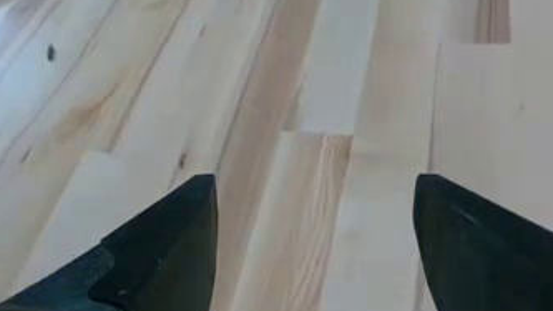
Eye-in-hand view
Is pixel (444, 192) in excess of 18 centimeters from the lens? No
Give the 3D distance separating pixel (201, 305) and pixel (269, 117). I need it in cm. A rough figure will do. 26 centimeters
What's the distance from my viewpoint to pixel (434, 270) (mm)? 97 millimeters
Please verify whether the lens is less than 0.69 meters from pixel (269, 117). Yes
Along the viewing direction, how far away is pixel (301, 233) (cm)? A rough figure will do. 29 centimeters
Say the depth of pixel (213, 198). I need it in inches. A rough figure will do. 4 inches
